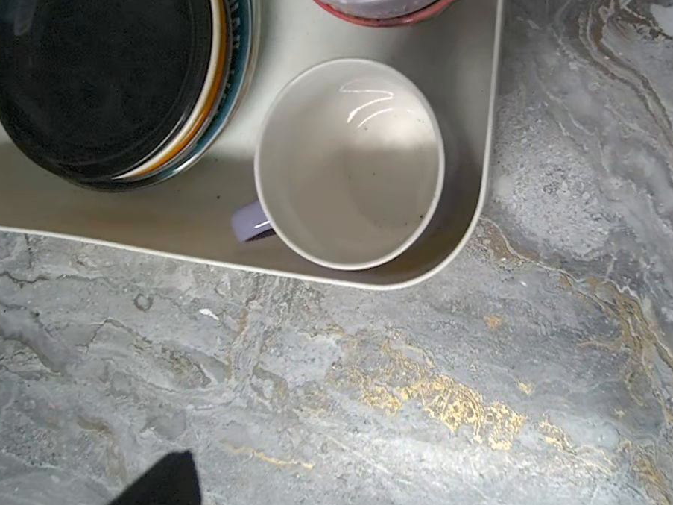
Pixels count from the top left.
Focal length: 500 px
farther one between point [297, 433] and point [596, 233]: point [297, 433]
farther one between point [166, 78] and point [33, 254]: point [33, 254]
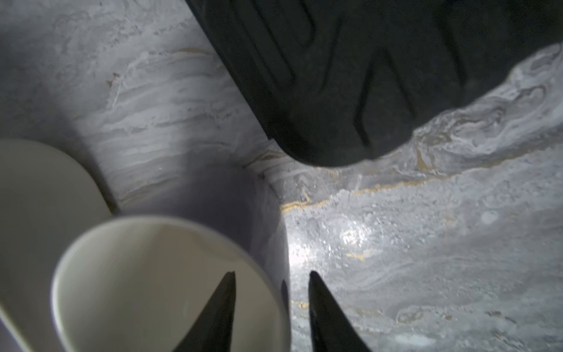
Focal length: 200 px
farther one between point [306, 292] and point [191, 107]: point [306, 292]
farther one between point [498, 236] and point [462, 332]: point [462, 332]
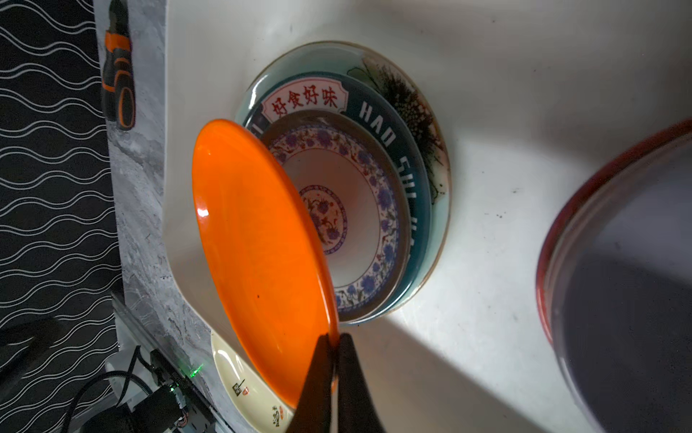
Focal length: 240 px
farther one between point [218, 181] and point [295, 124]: point [295, 124]
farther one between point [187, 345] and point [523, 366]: point [187, 345]
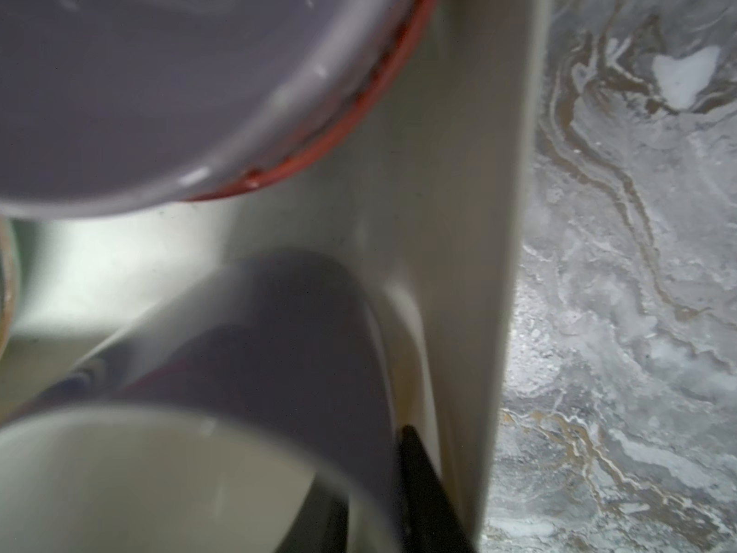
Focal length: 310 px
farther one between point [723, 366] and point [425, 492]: point [723, 366]
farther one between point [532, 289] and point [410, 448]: point [532, 289]
